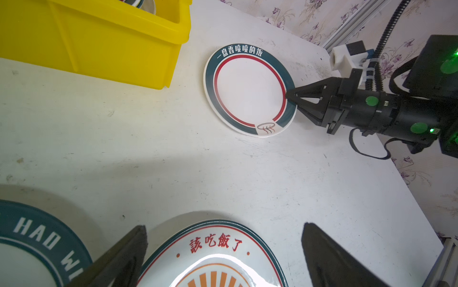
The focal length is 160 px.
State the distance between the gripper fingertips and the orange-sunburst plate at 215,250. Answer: around 10.5 centimeters
